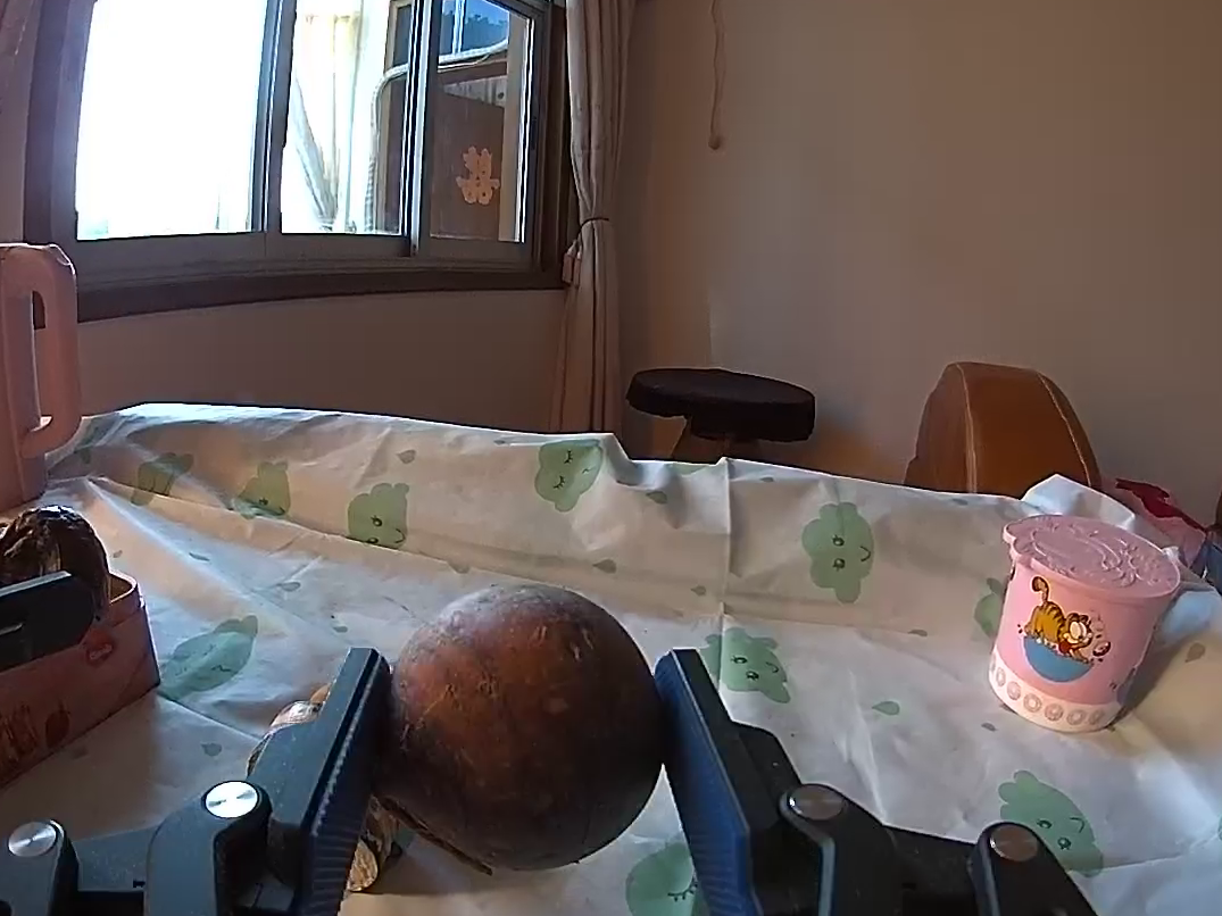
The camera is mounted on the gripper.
Q1. Does the width of the larger round brown fruit at pixel (x=524, y=708) fall short of 2.8 centimeters? Return a boolean.
A1. false

Q2. Reply with right or left: which side of the larger round brown fruit at pixel (x=524, y=708) is the cartoon-cat cup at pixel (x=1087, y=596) on in the image?
A2. right

Q3. The larger round brown fruit at pixel (x=524, y=708) is where the cartoon-cat cup needs to go. Does it have to move closer to the camera or farther from the camera?
A3. closer

